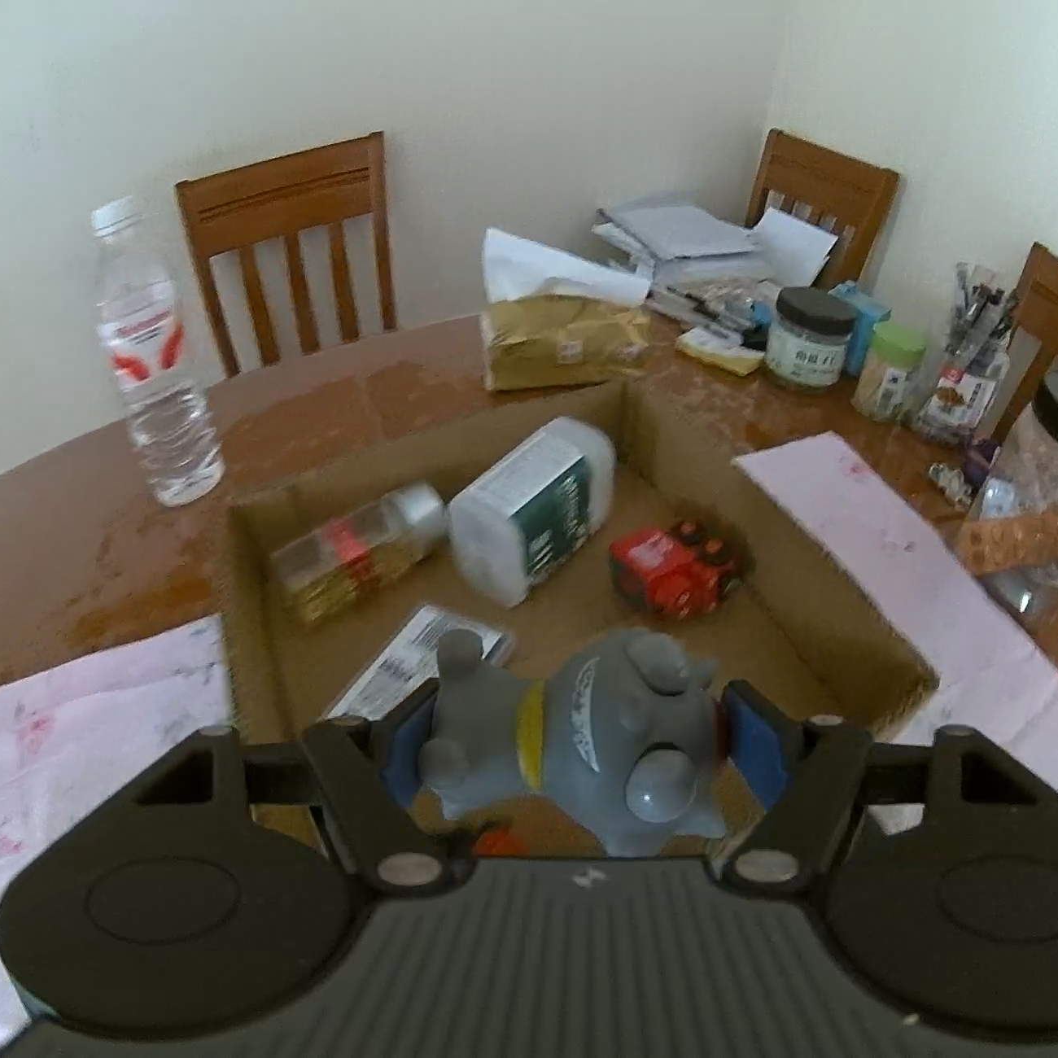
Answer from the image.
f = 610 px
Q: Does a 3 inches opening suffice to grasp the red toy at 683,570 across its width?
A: Yep
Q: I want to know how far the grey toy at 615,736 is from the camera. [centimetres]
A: Depth: 12.1 centimetres.
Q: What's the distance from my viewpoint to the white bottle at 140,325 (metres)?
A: Approximately 0.278 metres.
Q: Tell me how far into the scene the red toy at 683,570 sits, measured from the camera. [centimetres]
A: The depth is 28.7 centimetres.
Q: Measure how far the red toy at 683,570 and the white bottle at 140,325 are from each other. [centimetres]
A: I get 35.1 centimetres.
